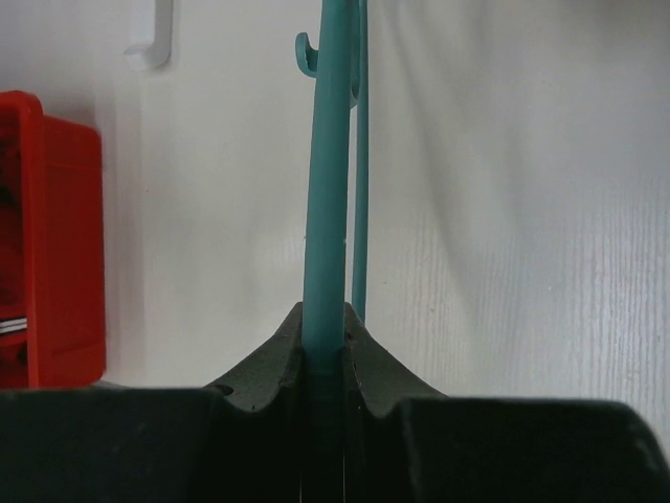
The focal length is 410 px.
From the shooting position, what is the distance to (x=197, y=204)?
36.6 cm

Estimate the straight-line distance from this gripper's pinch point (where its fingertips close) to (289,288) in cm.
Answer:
18.5

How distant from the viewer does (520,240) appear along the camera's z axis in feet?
0.848

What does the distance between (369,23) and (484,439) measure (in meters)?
0.316

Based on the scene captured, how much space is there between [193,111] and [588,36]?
11.86 inches

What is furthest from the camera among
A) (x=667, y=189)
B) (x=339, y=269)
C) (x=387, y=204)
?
(x=387, y=204)

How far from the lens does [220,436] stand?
0.040 meters

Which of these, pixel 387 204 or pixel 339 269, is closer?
pixel 339 269

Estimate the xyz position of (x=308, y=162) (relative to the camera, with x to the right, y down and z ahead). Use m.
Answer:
(-0.021, -0.071, 0.318)

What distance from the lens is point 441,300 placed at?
0.924 feet

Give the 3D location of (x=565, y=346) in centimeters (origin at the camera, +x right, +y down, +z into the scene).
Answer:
(14.3, 5.6, 25.1)

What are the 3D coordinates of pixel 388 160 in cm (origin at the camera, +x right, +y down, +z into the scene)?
(3.8, -6.7, 29.1)

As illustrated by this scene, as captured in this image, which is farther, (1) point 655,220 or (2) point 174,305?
(2) point 174,305

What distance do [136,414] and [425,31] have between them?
0.302 metres

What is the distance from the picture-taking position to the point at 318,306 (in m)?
0.099

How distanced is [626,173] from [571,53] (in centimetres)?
7.8

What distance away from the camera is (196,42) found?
0.356m

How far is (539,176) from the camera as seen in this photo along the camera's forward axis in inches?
9.92

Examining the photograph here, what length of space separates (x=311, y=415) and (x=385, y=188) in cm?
22.2

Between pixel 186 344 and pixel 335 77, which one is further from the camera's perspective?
pixel 186 344

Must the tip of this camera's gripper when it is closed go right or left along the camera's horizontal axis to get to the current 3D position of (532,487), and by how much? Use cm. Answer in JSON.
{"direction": "right", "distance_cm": 1.8}

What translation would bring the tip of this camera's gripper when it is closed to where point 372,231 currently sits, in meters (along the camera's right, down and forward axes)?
(0.031, -0.038, 0.150)

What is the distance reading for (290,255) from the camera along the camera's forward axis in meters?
0.329

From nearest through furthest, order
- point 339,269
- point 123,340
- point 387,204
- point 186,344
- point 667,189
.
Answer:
point 339,269 < point 667,189 < point 387,204 < point 186,344 < point 123,340

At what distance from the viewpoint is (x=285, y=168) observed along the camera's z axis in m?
0.327

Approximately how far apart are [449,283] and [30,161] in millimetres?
352

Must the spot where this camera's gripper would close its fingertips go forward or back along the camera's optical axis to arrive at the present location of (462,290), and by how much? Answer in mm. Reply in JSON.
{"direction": "forward", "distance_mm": 126}
